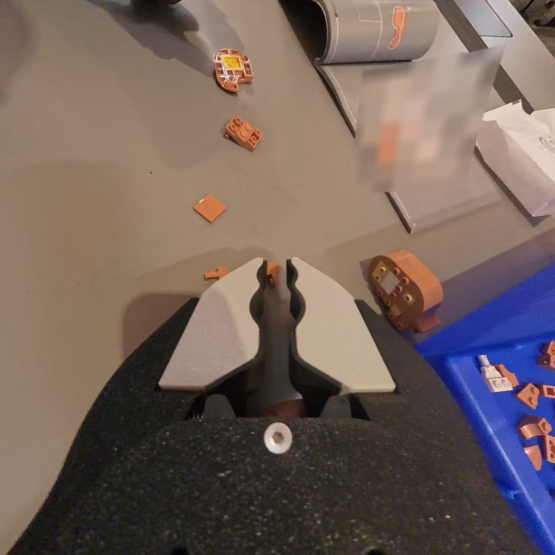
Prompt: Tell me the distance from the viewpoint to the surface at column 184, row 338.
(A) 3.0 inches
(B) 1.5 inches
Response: A

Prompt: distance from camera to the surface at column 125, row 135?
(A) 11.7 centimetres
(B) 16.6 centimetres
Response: B

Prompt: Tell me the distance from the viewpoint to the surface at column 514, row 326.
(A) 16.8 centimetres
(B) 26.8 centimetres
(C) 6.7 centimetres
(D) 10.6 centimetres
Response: D

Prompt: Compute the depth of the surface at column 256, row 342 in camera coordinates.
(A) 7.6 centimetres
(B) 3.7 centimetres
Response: A

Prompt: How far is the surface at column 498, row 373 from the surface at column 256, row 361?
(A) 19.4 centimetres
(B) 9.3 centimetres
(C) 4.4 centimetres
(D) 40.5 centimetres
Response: A

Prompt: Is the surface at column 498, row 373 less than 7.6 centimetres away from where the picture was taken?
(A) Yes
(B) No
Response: B

